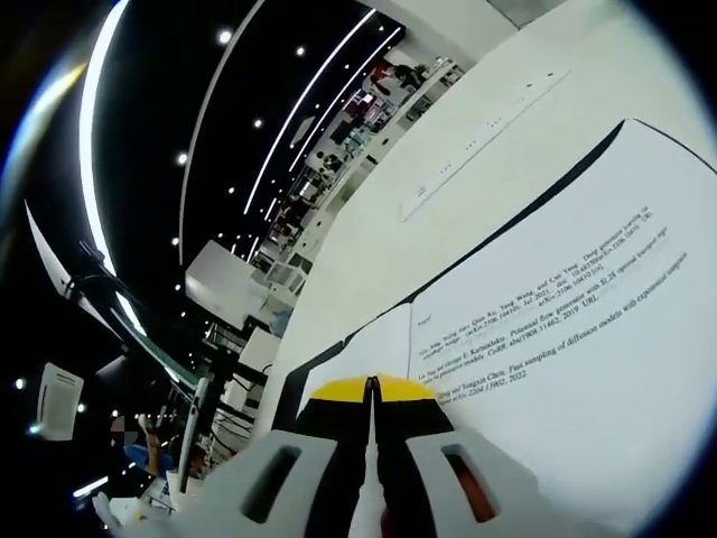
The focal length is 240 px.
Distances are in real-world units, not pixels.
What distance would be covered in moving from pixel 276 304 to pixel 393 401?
13.214ft

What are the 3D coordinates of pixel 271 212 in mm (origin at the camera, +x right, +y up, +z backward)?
(-2379, 1535, -5416)

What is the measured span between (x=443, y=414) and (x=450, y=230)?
16.3 centimetres

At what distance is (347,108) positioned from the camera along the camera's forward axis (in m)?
3.983

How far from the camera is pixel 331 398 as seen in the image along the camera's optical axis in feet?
0.273

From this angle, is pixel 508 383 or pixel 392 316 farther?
pixel 392 316

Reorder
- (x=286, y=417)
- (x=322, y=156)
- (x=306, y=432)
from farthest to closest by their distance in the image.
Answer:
(x=322, y=156) → (x=286, y=417) → (x=306, y=432)

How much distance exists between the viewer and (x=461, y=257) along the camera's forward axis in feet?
0.556

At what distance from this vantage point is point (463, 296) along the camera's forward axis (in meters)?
0.134

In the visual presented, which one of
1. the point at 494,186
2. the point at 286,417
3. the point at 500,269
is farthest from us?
the point at 286,417

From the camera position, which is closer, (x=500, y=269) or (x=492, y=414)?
(x=492, y=414)

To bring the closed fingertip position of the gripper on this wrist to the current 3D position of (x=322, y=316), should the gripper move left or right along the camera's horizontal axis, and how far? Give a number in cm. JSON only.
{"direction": "left", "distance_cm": 8.3}

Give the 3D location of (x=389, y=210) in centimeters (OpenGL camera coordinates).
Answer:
(3.7, 11.0, -39.7)

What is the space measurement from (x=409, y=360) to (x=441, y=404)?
0.147 feet

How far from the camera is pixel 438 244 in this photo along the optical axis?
20.7 centimetres

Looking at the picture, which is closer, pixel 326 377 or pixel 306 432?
pixel 306 432

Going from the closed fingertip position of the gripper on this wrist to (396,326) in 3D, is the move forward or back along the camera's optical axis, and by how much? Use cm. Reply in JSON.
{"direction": "forward", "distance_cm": 5.7}

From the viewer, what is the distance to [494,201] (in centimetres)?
16.4

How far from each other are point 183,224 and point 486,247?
4393 mm

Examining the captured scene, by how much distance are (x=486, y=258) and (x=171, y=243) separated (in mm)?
4553

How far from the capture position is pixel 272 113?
3527 mm

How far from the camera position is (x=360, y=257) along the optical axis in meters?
0.392

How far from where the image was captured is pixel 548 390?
0.062m

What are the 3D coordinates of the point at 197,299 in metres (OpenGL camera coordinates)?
(-3.484, -0.525, -3.945)

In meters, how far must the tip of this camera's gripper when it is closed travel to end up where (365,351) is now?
0.076

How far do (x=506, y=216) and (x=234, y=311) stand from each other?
4.462 meters

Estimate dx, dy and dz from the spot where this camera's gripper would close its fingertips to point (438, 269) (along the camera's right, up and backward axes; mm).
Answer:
(54, 66, -61)
